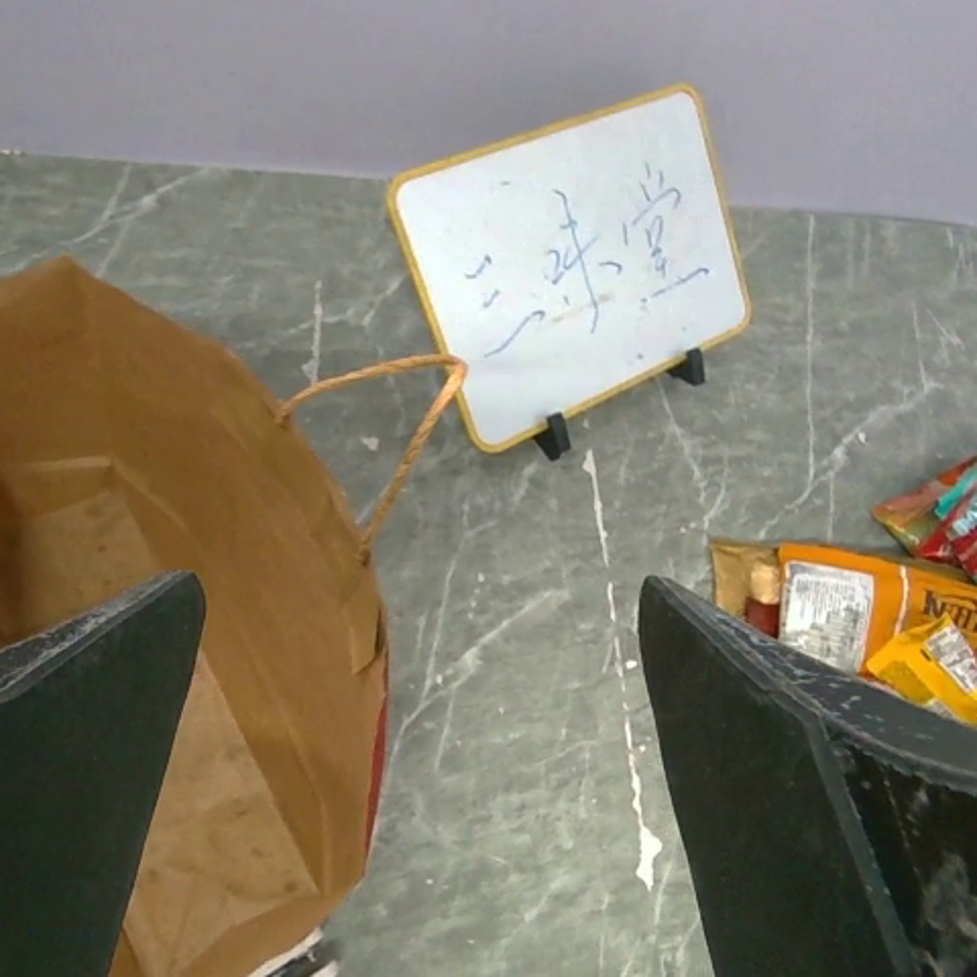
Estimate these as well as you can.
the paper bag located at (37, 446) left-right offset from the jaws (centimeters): 26.3 left
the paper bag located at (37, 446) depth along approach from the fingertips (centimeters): 25.8
